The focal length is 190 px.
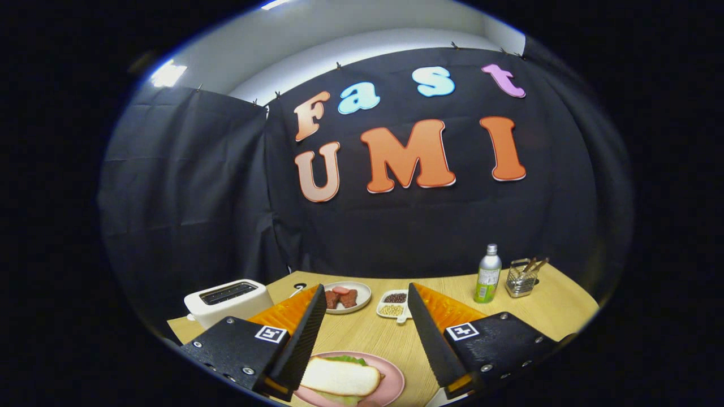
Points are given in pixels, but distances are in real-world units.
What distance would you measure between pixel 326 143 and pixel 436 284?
90.1cm

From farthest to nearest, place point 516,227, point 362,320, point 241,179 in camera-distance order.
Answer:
point 241,179
point 516,227
point 362,320

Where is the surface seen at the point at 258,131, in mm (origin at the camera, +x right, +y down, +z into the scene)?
(-820, -689, 1102)

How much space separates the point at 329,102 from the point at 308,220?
2.645 feet

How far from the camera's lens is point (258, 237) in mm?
1003

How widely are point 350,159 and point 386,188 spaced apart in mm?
245

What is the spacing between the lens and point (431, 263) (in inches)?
28.29

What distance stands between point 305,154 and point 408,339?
106.7cm

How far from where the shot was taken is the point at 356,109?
32.17 inches

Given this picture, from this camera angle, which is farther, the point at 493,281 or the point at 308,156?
the point at 308,156

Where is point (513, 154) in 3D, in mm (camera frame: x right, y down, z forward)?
(570, -256, 524)

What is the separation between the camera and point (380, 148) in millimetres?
769

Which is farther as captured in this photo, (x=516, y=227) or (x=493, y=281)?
(x=516, y=227)

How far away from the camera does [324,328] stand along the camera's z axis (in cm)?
37.8

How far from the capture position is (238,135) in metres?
0.957

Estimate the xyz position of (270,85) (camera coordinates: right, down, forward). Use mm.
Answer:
(-918, -1370, 1167)

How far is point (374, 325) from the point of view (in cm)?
37.9

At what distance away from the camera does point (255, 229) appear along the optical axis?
3.309ft

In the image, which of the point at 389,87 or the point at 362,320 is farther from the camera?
the point at 389,87

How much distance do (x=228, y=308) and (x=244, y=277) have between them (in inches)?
33.30

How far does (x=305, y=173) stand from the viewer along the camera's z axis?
996 mm

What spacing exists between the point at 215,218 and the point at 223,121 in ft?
2.557

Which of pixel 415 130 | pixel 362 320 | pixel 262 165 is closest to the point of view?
pixel 362 320
